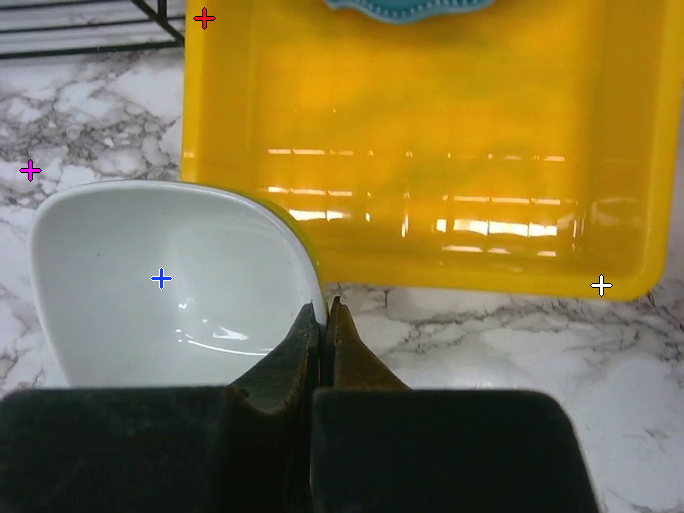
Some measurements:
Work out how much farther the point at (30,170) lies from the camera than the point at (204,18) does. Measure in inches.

3.6

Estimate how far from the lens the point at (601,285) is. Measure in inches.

8.0

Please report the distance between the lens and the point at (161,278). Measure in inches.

6.7

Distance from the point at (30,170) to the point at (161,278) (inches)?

9.1

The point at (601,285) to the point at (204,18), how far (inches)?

9.7

